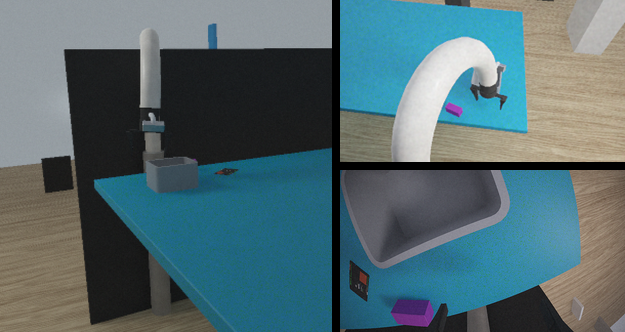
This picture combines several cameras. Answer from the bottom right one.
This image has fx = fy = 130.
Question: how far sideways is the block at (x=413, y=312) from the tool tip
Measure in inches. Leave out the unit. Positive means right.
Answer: -4.7

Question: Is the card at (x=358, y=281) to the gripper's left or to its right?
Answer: left

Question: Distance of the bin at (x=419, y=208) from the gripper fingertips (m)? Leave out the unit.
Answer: 0.141

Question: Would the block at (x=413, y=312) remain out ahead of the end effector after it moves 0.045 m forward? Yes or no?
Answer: no

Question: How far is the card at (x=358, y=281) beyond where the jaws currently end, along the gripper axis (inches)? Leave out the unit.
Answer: 1.8

